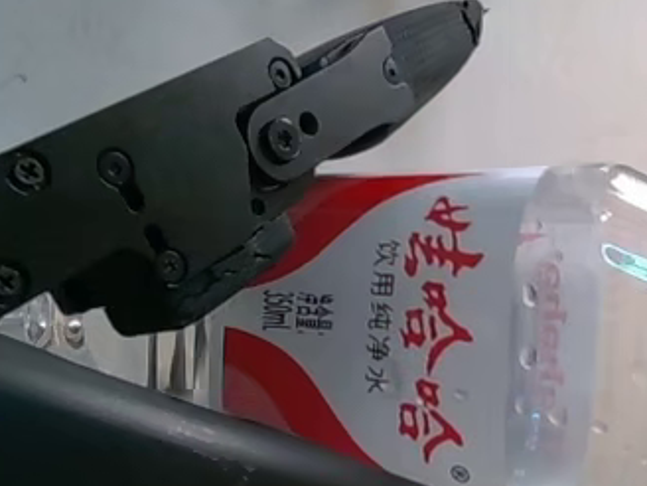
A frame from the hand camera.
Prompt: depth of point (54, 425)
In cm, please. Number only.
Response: 5.6

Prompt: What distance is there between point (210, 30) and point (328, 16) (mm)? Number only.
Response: 53

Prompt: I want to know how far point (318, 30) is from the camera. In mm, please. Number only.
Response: 239

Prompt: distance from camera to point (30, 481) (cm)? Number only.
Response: 5.5

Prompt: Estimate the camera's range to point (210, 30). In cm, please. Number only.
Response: 20.3

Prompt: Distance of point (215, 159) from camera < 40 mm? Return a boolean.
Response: False

